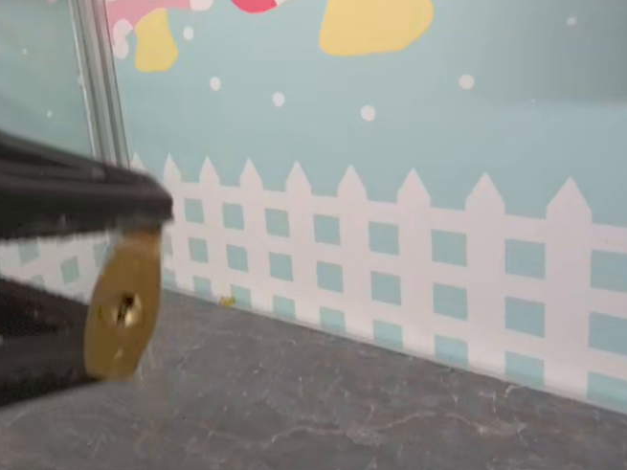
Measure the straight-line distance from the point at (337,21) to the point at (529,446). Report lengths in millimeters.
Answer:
369 millimeters
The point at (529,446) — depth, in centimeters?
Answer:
56.5 centimeters
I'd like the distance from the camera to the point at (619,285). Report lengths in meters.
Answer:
0.620 meters
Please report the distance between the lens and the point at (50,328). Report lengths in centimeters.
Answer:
12.3 centimeters
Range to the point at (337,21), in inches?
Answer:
25.7 inches
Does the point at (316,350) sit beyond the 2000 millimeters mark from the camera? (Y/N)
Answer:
N
